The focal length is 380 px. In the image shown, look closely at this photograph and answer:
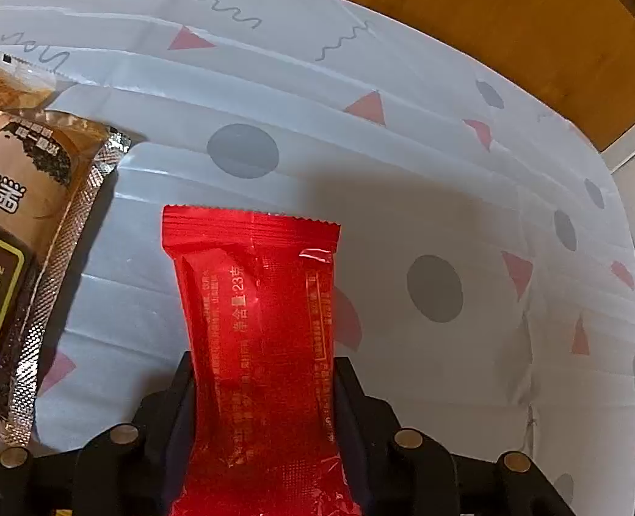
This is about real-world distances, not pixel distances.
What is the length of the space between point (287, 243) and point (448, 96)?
189mm

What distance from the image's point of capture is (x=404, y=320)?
0.150 metres

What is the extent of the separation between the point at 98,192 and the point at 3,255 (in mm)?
48

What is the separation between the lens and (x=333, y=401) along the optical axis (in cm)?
10.6

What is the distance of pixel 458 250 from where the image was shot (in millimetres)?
177

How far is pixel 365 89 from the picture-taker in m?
0.203

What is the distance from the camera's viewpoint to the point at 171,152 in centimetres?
14.2

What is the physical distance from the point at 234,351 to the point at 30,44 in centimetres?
20.2

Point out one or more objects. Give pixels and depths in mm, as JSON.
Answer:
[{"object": "red snack packet", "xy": [257, 329], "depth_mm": 109}, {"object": "black-and-tan sesame sachet", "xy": [4, 268], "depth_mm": 85}, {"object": "bench", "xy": [389, 84], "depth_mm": 214}]

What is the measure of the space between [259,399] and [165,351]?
0.036m

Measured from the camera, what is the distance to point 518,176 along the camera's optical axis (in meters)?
0.228

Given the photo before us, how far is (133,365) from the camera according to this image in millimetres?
107

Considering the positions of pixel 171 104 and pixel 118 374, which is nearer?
pixel 118 374

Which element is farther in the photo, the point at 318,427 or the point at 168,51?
the point at 168,51

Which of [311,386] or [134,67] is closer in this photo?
[311,386]

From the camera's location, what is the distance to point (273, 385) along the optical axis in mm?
104

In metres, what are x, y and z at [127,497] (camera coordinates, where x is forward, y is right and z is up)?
(0.056, -0.036, -0.048)

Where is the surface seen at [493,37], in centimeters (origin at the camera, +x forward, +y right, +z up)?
(27.8, 17.1, 20.2)
